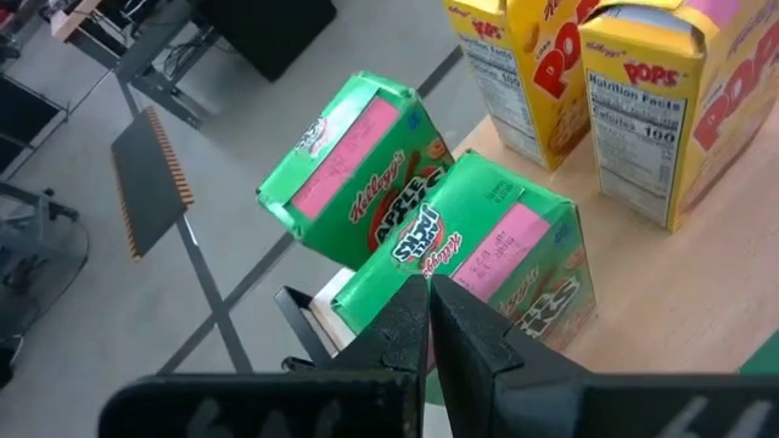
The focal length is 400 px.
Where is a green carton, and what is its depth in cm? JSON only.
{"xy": [358, 172], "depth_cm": 15.5}
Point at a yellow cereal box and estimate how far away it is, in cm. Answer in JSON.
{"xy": [679, 55], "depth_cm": 11.3}
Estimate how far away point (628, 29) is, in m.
0.121
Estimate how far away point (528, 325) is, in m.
0.147
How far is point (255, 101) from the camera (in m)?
2.417
